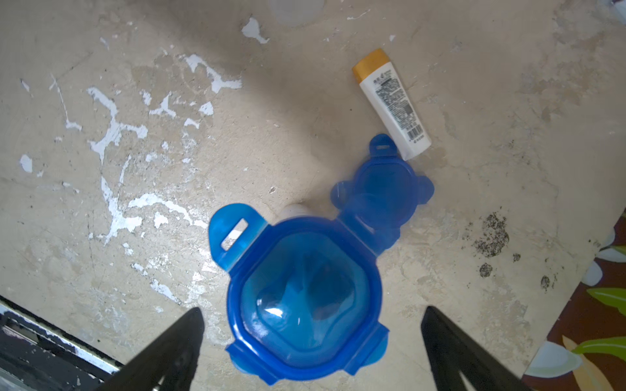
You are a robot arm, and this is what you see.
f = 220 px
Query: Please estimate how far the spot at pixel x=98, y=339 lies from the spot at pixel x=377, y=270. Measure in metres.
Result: 0.323 m.
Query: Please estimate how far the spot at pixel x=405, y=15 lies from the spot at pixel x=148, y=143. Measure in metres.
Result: 0.332 m.
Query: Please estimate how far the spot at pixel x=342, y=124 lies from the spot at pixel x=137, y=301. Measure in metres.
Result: 0.303 m.
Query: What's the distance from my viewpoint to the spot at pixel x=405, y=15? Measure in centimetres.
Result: 26.8 cm.
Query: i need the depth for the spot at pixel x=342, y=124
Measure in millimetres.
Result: 266 mm.
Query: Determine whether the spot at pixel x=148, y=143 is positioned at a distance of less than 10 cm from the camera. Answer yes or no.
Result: No.
